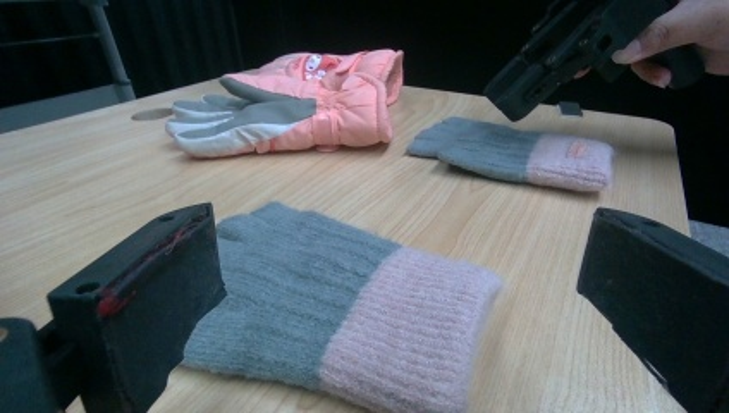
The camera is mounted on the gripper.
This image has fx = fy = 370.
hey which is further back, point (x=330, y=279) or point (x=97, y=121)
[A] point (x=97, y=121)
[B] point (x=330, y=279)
[A] point (x=97, y=121)
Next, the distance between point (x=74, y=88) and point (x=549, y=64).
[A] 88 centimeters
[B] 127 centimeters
[B] 127 centimeters
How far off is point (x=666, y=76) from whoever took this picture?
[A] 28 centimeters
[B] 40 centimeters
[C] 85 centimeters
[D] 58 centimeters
[A] 28 centimeters
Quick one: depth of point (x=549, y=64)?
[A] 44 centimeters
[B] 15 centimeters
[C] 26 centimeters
[C] 26 centimeters
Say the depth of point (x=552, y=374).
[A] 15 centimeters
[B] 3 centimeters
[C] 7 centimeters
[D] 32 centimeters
[A] 15 centimeters
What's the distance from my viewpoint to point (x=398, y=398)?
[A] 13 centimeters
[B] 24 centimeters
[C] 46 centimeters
[A] 13 centimeters
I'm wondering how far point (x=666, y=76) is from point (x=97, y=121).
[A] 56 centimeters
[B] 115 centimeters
[A] 56 centimeters
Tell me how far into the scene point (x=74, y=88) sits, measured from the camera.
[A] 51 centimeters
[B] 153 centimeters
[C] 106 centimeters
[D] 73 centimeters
[C] 106 centimeters
